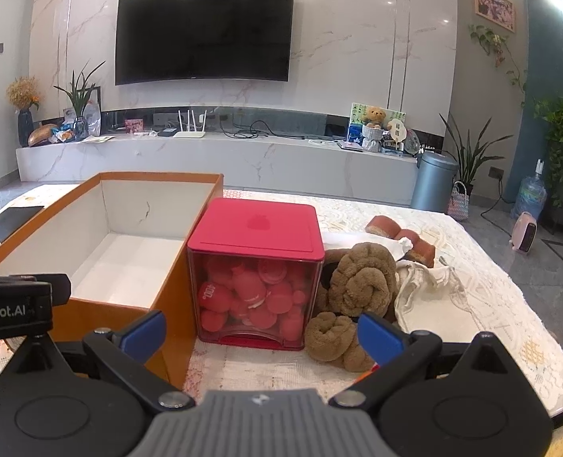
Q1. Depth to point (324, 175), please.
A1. 1.82 m, roughly.

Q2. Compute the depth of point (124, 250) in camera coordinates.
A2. It's 0.43 m away.

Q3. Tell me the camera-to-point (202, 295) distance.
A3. Close to 0.28 m.

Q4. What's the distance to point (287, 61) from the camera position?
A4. It's roughly 1.63 m from the lens.

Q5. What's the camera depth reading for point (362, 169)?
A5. Roughly 1.79 m from the viewpoint.

